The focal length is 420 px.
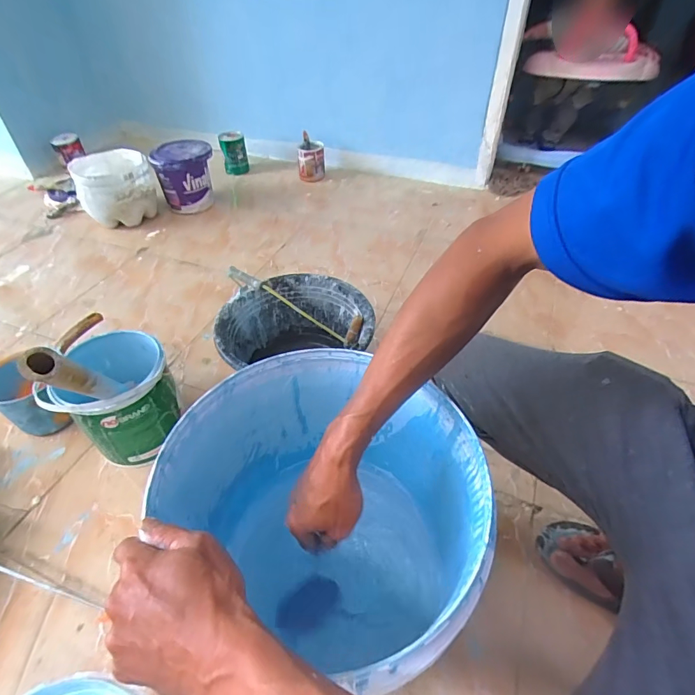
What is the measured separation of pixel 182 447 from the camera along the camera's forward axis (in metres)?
0.43

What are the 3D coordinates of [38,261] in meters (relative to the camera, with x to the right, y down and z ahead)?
(-0.922, -0.258, 1.252)

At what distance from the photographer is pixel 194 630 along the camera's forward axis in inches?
10.21

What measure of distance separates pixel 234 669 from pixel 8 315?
1.23 metres

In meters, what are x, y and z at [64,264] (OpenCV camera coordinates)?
(-0.789, -0.230, 1.167)

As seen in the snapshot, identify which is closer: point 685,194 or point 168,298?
point 685,194

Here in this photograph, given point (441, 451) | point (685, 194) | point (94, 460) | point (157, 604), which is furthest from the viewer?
point (94, 460)

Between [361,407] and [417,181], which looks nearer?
[361,407]

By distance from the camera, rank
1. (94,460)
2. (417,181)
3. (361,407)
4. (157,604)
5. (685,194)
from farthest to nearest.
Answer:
(417,181) > (94,460) > (361,407) > (157,604) > (685,194)

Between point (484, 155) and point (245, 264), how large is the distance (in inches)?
40.29

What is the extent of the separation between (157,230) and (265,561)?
1.10 meters

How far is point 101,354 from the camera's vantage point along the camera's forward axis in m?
0.79

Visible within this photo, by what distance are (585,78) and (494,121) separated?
14.19 inches

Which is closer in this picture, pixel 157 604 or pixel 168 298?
pixel 157 604

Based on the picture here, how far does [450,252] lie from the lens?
14.76 inches

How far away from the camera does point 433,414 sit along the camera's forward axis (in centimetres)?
46.4

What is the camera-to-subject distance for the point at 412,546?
2.035 ft

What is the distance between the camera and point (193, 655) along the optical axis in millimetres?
253

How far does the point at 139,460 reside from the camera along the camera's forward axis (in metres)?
0.77

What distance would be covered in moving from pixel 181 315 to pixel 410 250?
68.7cm

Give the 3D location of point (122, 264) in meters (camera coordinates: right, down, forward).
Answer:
(-0.654, -0.240, 1.217)

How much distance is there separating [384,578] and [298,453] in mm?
216

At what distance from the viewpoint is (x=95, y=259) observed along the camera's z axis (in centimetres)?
120.2
